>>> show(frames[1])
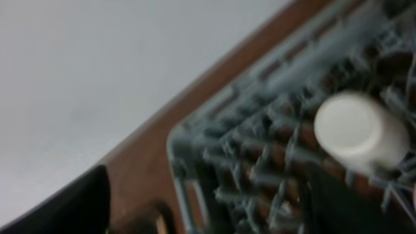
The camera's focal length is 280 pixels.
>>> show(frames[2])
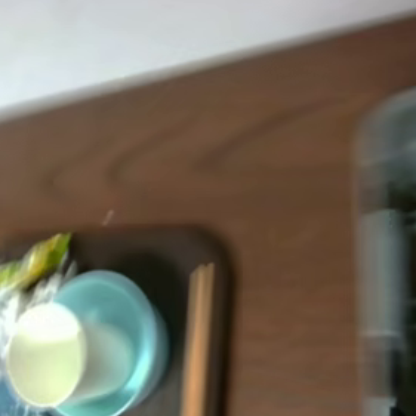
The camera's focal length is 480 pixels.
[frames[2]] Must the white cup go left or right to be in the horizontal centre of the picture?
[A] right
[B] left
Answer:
A
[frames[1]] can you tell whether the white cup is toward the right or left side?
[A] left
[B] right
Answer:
B
